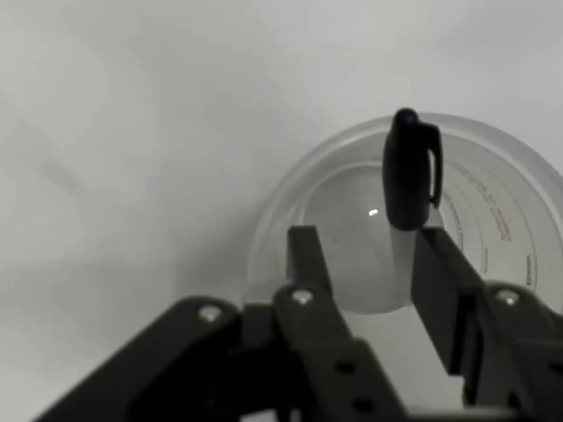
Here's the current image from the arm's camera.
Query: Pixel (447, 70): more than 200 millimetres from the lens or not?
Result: Yep
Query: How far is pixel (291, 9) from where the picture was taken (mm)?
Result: Approx. 272 millimetres
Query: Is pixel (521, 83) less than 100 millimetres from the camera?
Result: Nope
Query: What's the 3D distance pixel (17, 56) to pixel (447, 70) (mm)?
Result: Approx. 187 millimetres
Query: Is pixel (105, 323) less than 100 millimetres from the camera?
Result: Nope
